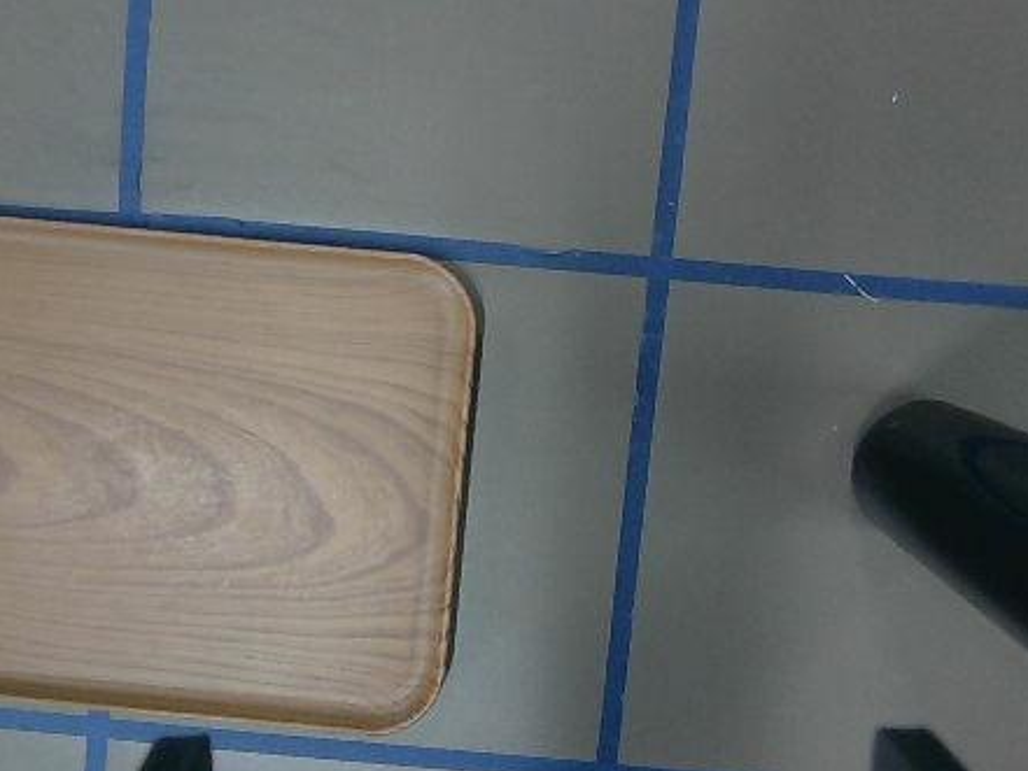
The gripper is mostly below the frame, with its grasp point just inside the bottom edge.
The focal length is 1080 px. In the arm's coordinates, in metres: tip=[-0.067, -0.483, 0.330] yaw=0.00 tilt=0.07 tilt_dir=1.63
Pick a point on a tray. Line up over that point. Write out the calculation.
Tray: at (110, 467)
Spot straight below the gripper: (488, 462)
Gap right in the picture ~ -0.176 m
Gap up in the picture ~ 0.002 m
Picture right, in the arm's axes = (cos(yaw), sin(yaw)) = (cos(0.00), sin(0.00)) = (1.000, 0.000)
Picture up, in the arm's axes = (-sin(yaw), cos(yaw)) = (0.000, 1.000)
Move = gap right * picture right + gap up * picture up = -0.176 * (1.000, 0.000) + 0.002 * (0.000, 1.000) = (-0.176, 0.002) m
Target = tip + move = (-0.067, -0.483) + (-0.176, 0.002) = (-0.243, -0.481) m
Distance to move = sqrt((-0.176)**2 + 0.002**2) = 0.176 m
Already lined up (within 0.02 m)? 0.176 >= 0.02, so no
